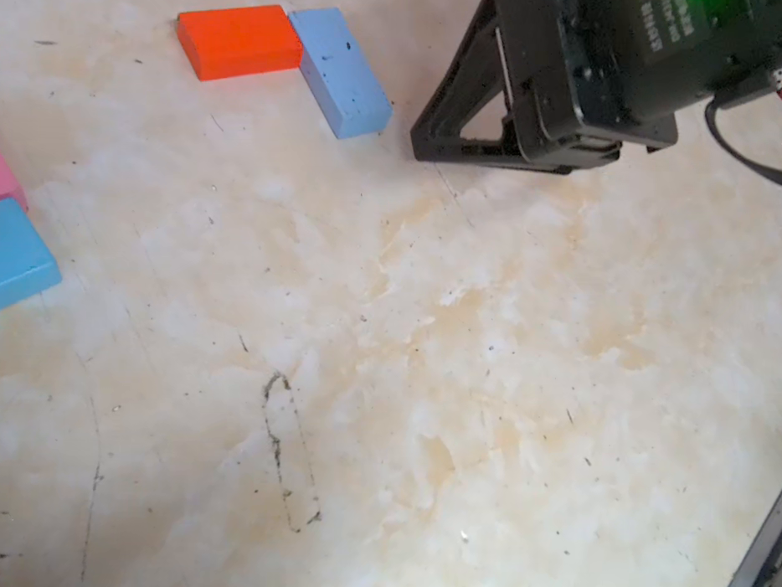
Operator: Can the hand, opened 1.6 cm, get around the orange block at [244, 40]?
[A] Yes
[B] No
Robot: B
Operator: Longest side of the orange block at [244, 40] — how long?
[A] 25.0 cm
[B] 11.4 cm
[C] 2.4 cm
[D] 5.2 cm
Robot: D
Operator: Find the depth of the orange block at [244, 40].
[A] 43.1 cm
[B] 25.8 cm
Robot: B
